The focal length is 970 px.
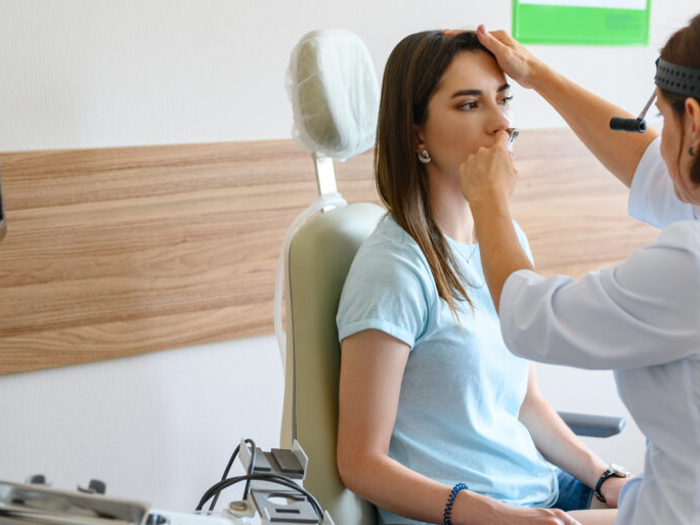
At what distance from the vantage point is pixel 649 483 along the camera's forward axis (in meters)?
1.06

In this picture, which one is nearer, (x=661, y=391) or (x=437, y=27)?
(x=661, y=391)

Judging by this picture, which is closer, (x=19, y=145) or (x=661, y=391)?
(x=661, y=391)

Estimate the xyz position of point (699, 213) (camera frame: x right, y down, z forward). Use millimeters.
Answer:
(503, -71, 1369)

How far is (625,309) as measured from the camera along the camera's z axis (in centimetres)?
100

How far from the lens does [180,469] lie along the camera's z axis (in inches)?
75.9

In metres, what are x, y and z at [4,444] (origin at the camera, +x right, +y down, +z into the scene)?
(-0.61, 0.32, 1.74)

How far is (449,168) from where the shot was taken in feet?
5.01

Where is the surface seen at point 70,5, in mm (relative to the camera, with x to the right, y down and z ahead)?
(-471, -432, 1692)

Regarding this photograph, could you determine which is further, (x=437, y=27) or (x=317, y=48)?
(x=437, y=27)

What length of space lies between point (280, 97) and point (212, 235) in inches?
12.0

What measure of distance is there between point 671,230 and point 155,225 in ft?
3.57

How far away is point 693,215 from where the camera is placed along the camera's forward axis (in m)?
1.37

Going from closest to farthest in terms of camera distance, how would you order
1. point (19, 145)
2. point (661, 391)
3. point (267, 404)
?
point (661, 391), point (19, 145), point (267, 404)

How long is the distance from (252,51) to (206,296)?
478 mm

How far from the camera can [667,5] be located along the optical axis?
2.43m

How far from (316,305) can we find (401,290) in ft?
0.44

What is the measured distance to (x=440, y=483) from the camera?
1.41m

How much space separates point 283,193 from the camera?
1.97 meters

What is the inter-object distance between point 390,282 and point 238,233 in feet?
2.00

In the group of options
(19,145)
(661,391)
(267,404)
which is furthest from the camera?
(267,404)

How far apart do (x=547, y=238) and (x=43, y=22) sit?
1259 millimetres

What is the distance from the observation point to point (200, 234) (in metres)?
1.89
